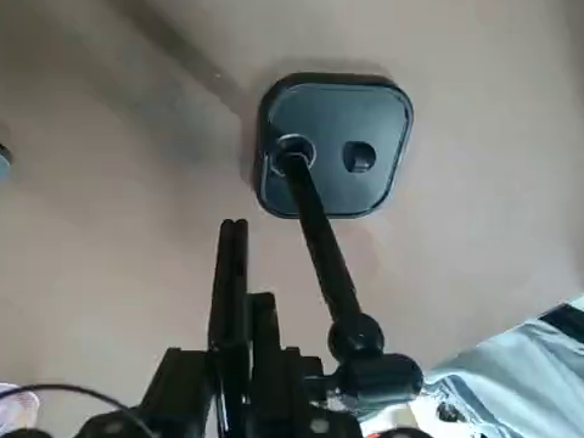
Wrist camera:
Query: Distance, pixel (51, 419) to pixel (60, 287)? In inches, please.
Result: ~9 inches
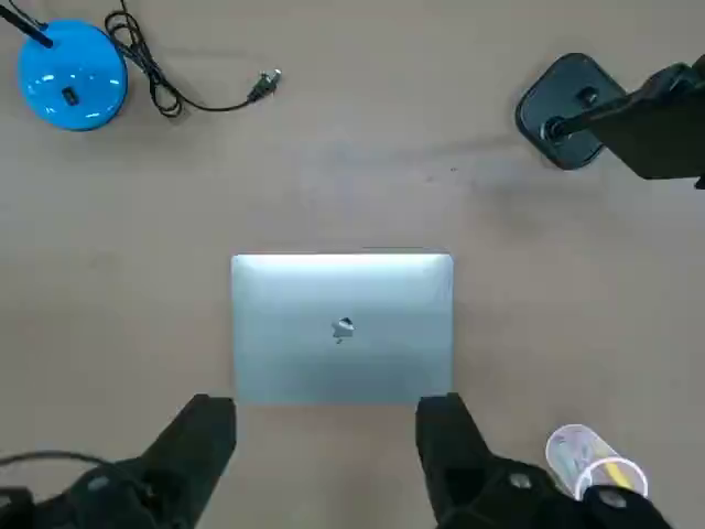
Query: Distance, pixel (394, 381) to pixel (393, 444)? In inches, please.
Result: ~4 inches
